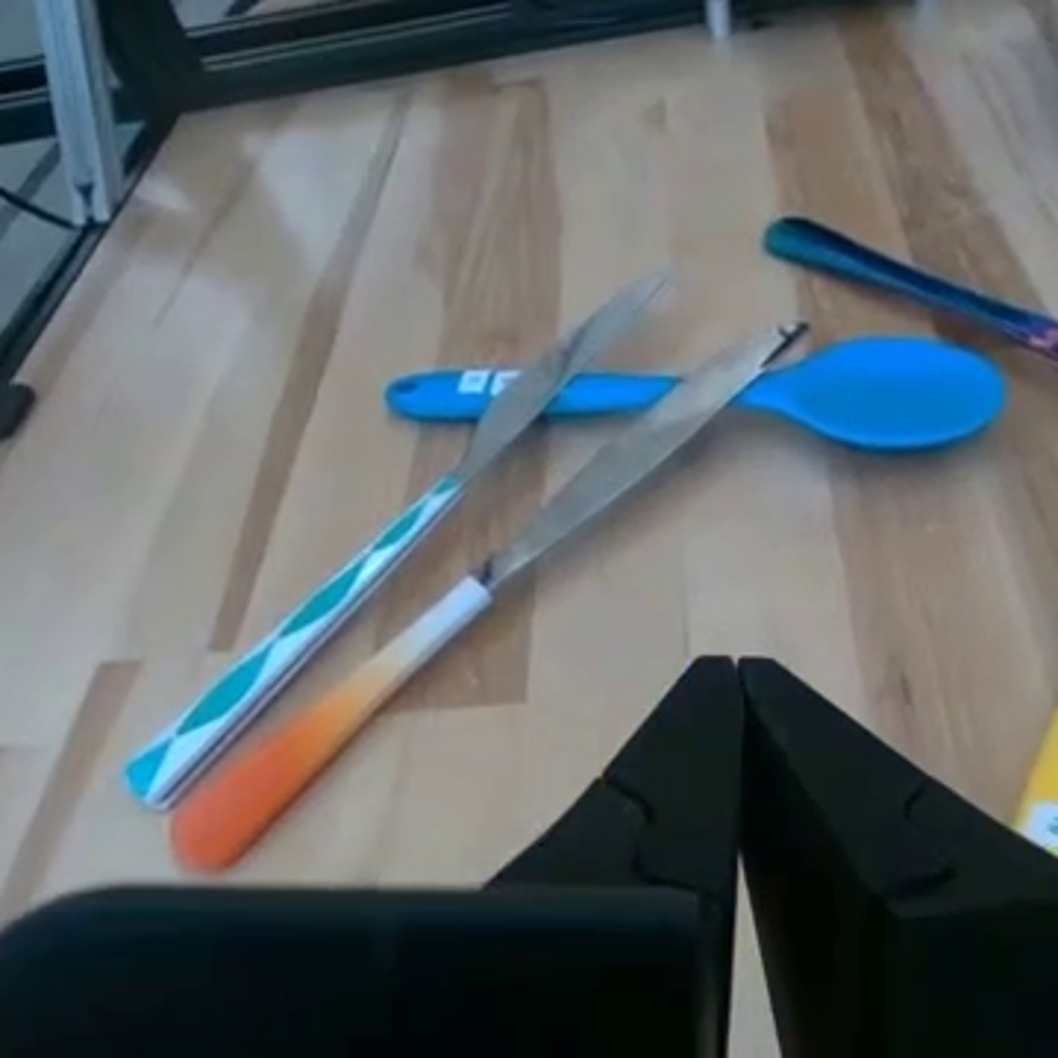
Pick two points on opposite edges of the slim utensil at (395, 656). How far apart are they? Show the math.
True size ≈ 20.8 cm
Endpoints: (177, 859), (722, 353)
Apparent size = √((722 − 177)² + (859 − 353)²) = 744 px
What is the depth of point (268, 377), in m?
0.36
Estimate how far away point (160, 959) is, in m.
0.03
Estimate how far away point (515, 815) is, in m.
0.23
